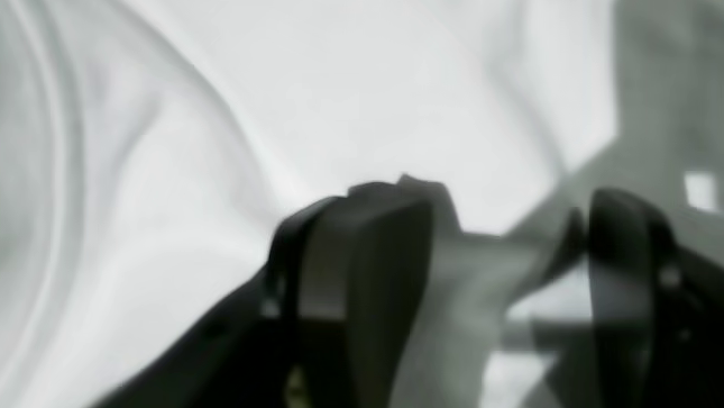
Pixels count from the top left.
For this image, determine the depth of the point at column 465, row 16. Approximately 0.142 m
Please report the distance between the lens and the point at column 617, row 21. Approximately 0.131 m
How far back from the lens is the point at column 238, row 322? Approximately 0.083 m
